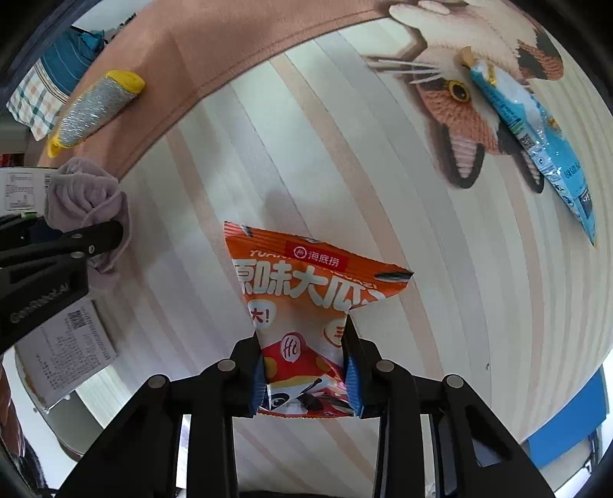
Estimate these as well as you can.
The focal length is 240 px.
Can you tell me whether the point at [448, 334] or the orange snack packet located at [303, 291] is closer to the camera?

Going with the orange snack packet located at [303, 291].

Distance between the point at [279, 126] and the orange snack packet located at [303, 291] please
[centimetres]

Looks like 8.6cm.

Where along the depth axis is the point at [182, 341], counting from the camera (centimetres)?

Depth: 14.9cm.

